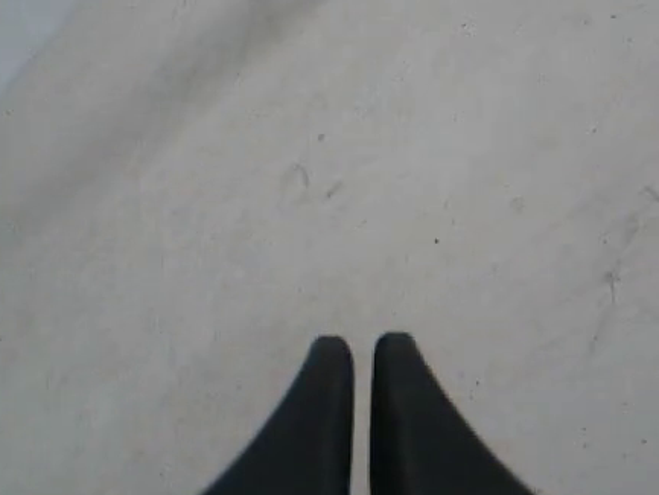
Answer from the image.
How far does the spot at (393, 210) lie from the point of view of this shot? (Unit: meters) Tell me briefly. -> 0.324 m from the camera.
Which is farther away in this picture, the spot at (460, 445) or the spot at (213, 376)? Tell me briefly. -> Farther: the spot at (213, 376)
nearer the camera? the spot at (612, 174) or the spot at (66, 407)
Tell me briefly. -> Should be the spot at (612, 174).
